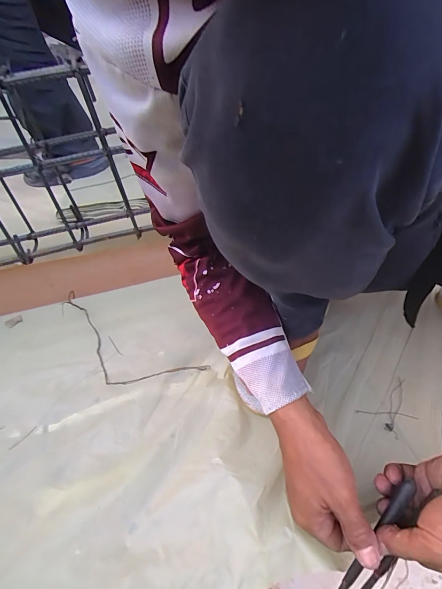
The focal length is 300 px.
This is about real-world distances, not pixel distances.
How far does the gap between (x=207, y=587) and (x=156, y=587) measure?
0.169 feet

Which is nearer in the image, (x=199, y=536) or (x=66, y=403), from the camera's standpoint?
(x=199, y=536)

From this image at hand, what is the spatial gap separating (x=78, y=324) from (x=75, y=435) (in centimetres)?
20.3

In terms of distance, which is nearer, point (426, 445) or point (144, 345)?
point (426, 445)

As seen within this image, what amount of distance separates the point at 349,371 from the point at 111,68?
1.450 feet

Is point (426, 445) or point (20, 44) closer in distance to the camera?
point (426, 445)

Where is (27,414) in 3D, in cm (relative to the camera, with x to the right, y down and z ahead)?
(-28.3, 17.6, 44.2)

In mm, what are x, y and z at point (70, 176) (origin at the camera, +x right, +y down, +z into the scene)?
(-434, -340, 873)

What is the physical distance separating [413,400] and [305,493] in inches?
9.10

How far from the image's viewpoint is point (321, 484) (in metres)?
0.260

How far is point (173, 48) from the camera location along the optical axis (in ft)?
0.587

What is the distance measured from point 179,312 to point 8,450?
0.311 metres

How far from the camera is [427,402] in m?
0.402

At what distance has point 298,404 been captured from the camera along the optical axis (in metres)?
0.294

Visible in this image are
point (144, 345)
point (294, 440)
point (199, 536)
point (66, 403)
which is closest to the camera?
point (294, 440)

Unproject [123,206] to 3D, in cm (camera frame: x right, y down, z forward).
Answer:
(-25.0, -22.4, 77.0)

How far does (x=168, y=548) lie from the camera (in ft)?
1.056

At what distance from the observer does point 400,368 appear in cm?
44.1

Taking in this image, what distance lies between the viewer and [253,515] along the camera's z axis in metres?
0.317

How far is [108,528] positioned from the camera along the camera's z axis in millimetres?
334

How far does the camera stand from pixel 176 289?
57.7cm

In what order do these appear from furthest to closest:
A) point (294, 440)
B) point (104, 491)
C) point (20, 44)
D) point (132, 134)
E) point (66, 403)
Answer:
point (20, 44), point (66, 403), point (104, 491), point (294, 440), point (132, 134)

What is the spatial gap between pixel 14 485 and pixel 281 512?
1.060 ft
